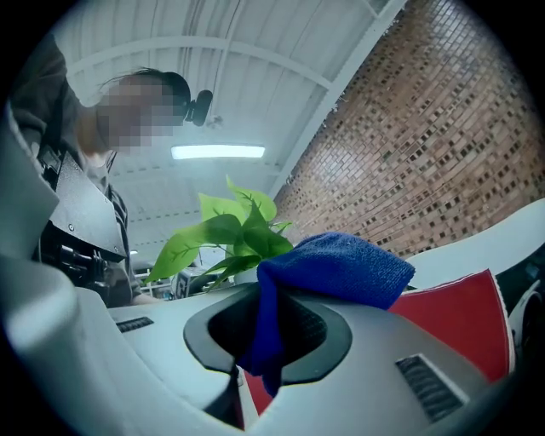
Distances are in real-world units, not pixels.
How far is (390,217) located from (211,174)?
2.882 metres

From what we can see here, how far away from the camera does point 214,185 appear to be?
266.7 cm

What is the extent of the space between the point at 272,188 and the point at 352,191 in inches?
77.67

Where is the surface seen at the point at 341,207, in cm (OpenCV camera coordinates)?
(92.7, -12.2, 156.2)

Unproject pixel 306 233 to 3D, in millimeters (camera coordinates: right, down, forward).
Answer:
(654, 305, 2235)

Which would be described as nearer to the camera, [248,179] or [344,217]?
[344,217]

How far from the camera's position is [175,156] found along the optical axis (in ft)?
4.480

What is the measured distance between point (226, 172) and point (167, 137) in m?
1.259

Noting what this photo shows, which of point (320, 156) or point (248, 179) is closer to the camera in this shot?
point (320, 156)

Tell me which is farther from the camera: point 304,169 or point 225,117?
point 304,169

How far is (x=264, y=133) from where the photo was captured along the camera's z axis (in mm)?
1971

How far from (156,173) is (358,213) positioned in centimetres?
320.3

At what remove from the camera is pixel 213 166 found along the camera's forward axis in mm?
2239

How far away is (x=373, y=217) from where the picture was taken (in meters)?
1.196

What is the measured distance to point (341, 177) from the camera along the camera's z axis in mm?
1485

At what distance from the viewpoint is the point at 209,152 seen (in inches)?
60.59

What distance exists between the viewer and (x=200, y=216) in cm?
351.0

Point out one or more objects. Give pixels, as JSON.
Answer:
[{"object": "blue cloth", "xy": [332, 273]}]
